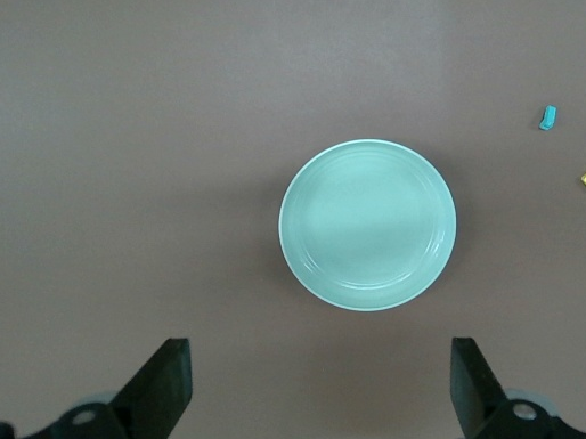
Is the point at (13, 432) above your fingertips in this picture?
no
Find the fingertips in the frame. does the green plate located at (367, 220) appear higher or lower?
higher
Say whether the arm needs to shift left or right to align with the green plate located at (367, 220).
right
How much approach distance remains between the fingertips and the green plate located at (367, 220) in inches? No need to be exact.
approx. 14 inches
